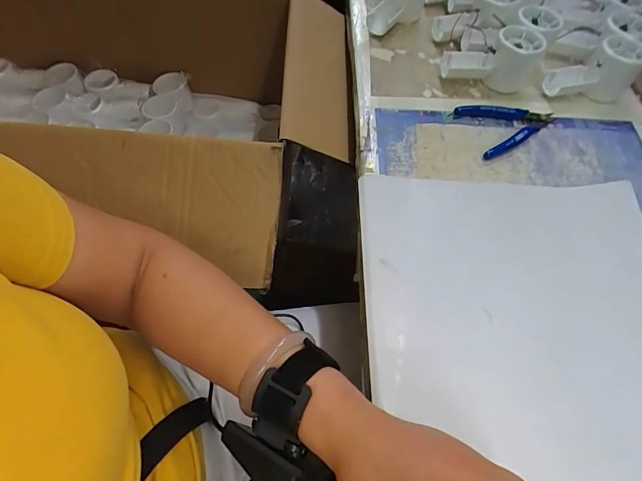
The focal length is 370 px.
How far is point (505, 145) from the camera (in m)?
0.433
